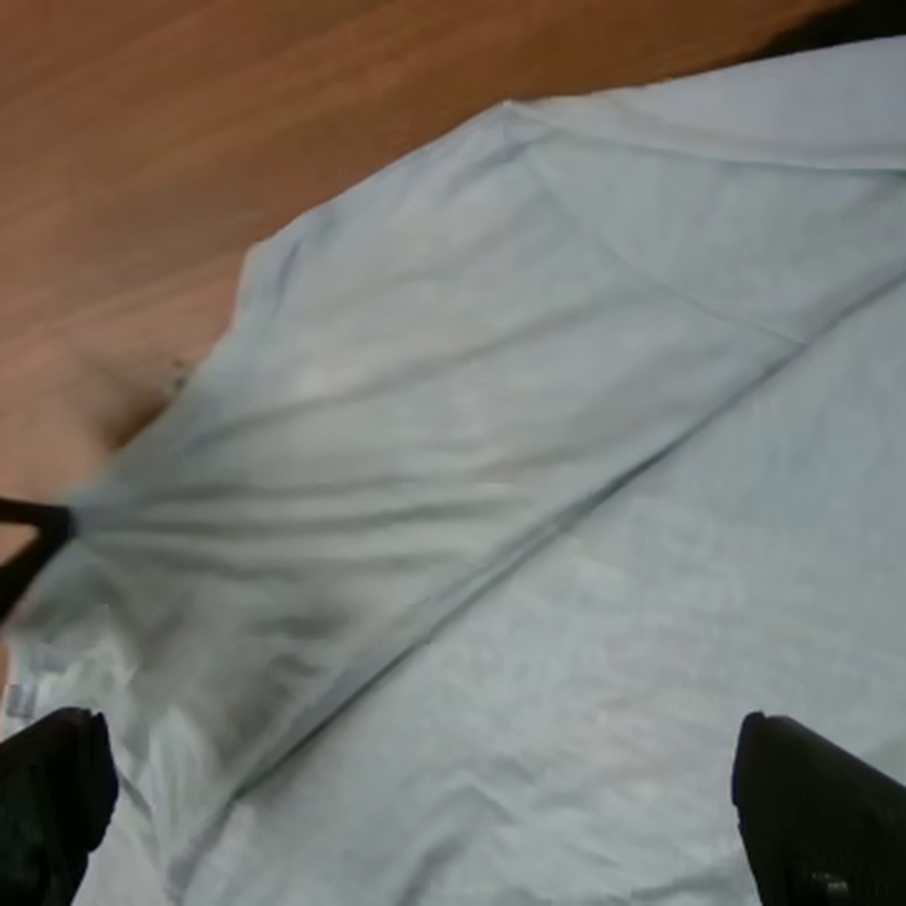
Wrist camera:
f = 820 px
depth reading for the cloth located at 635,504:
332 mm.
the cloth located at 635,504 left or right of hand:
Right.
